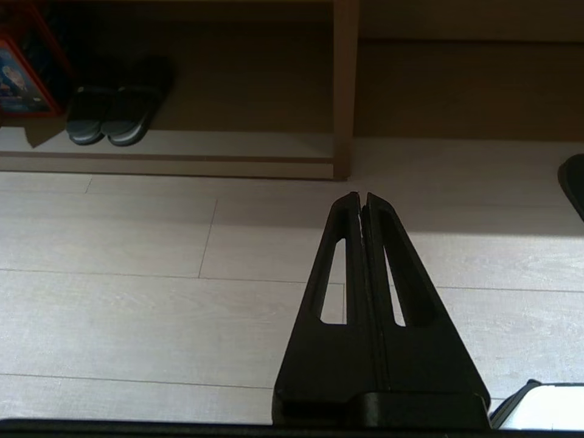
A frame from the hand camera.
What's the distance to the spot at pixel x=222, y=333 from the camera position? Measure in centimetres.
In camera coordinates, the spot at pixel x=222, y=333 has a depth of 74.5 cm.

I need to know which of the spot at pixel x=540, y=378 and the spot at pixel x=510, y=149 is farther from the camera.
In terms of distance to the camera, between the spot at pixel x=540, y=378 and the spot at pixel x=510, y=149 the larger belongs to the spot at pixel x=510, y=149.

Work out which of the spot at pixel x=97, y=121 and the spot at pixel x=572, y=215 is closer to the camera.
For the spot at pixel x=97, y=121 versus the spot at pixel x=572, y=215, closer to the camera is the spot at pixel x=572, y=215.

How far does the camera sit from the spot at pixel x=564, y=361? Measure in centimetres.
Along the camera's viewing axis, the spot at pixel x=564, y=361 is 65.1 cm out.

How far from the camera would you say the spot at pixel x=249, y=239 is? Measure in centimetres.
In camera coordinates, the spot at pixel x=249, y=239 has a depth of 84.6 cm.

What is the true 3D distance from the spot at pixel x=249, y=239 to the spot at pixel x=564, y=361? Measure in centimetres.
The Euclidean distance from the spot at pixel x=249, y=239 to the spot at pixel x=564, y=361 measures 63.4 cm.

